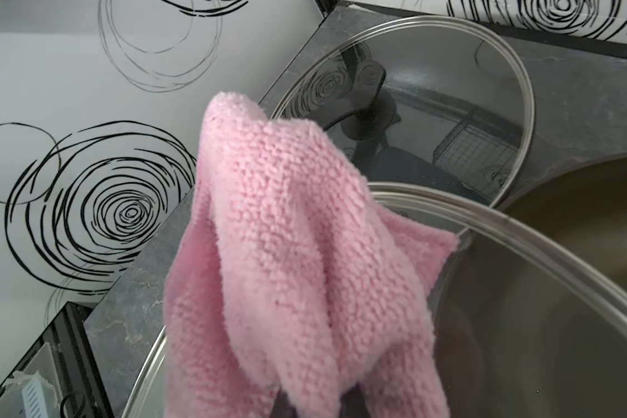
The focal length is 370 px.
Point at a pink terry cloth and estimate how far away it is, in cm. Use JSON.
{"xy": [301, 279], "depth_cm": 8.2}
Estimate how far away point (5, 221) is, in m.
0.559
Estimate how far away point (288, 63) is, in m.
0.770
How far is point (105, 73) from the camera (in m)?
0.572
